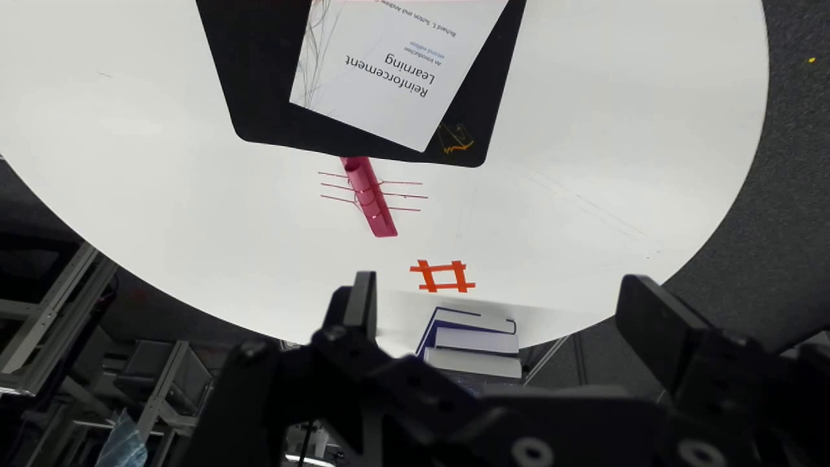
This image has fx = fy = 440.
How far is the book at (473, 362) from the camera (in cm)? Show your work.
True size ≈ 21.4 cm
Edge pixels: (424, 356), (520, 368)
Size in the image = √((520 − 424)² + (368 − 356)²) = 97 px
Distance = focal length × true size ÷ size in the image = 440 × 21.4 ÷ 97 = 97.1 cm
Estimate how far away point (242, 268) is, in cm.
98.0
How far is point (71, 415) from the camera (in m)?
3.98
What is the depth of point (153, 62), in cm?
59.4
